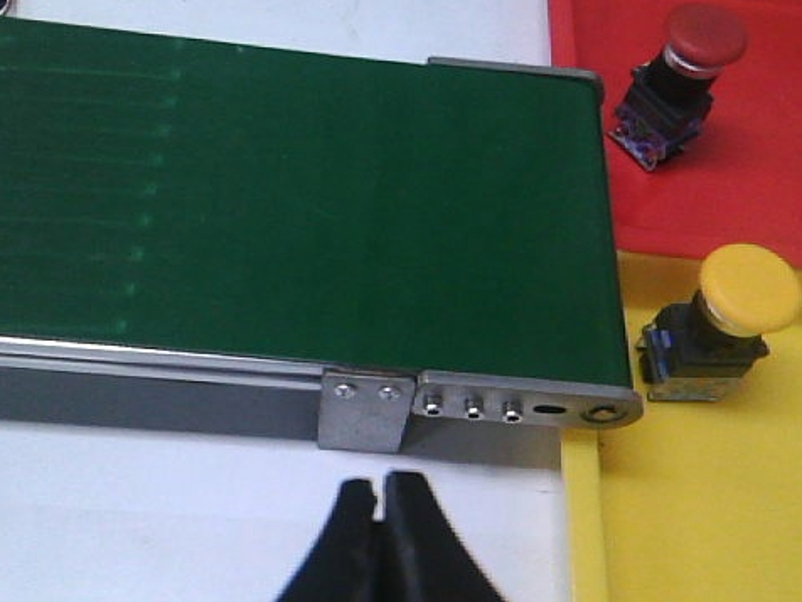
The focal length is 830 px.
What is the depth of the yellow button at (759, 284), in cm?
32.1
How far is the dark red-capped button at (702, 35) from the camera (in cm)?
37.1
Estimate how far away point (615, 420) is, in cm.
29.9
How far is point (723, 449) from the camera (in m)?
0.356
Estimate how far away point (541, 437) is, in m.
0.350
